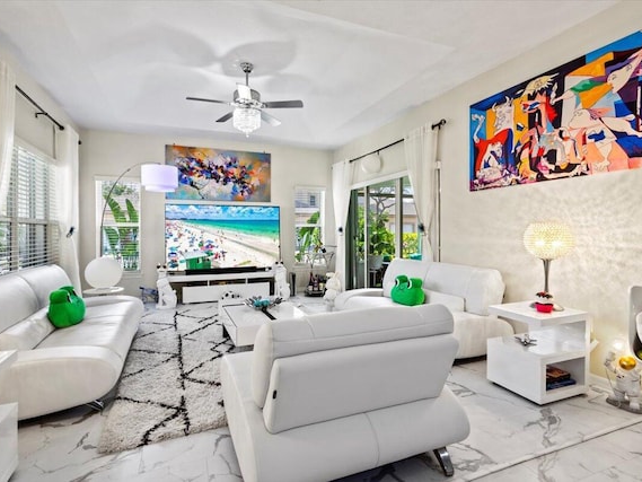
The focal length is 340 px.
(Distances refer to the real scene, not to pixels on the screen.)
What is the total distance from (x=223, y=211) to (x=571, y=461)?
17.3ft

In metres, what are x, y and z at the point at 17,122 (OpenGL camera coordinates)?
(-3.07, 1.20, -3.34)

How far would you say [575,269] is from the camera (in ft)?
9.39

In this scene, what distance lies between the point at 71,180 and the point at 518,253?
5453 millimetres

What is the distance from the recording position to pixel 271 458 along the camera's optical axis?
128 centimetres

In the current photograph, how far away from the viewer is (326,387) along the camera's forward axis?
4.41 ft

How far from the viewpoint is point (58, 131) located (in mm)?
4274

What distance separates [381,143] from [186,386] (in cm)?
436

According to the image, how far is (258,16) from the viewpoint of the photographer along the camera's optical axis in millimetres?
2643

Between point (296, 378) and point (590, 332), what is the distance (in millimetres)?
2603

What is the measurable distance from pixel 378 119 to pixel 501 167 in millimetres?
2144

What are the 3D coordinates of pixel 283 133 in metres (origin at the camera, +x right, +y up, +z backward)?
(-0.62, 1.77, -5.65)

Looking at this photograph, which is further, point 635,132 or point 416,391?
point 635,132

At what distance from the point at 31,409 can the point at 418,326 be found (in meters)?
2.29

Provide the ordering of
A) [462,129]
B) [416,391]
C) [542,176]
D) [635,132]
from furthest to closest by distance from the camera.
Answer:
[462,129]
[542,176]
[635,132]
[416,391]

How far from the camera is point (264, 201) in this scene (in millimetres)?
6346

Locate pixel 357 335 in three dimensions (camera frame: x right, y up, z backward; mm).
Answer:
(148, -393, -1429)

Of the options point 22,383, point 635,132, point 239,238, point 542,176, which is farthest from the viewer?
point 239,238

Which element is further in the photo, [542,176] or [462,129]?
[462,129]

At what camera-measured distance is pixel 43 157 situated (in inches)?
155

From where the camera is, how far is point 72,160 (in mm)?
4555

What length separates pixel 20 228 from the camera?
11.5 feet

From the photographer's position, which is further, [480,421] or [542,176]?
[542,176]
